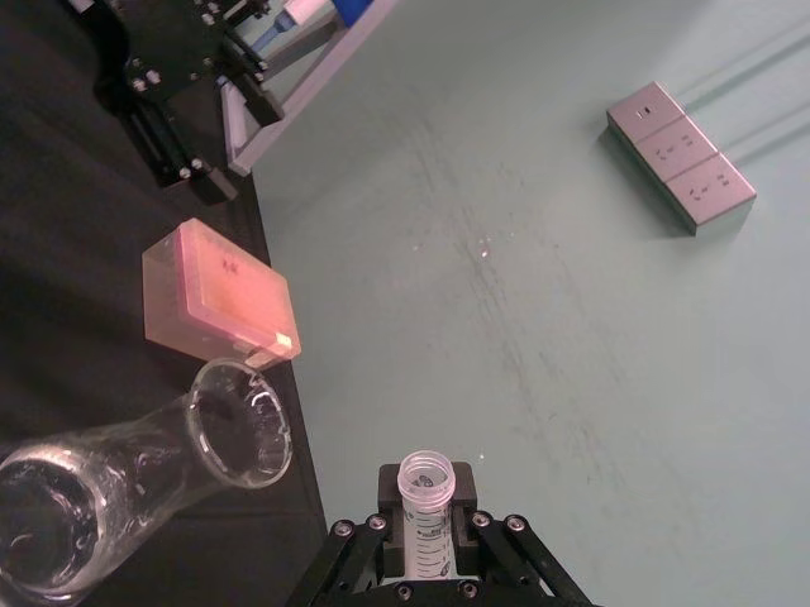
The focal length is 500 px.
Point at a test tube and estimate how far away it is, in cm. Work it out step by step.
Position in the image: (425, 479)
Edges: (404, 514), (449, 514)
Apparent size = 449 - 404 = 45 px
True size ≈ 1.3 cm
Depth = focal length × true size / apparent size = 500 × 1.3 / 45 = 14.4 cm
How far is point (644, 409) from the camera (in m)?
0.669
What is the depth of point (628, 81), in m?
0.838
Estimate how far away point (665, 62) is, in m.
0.821
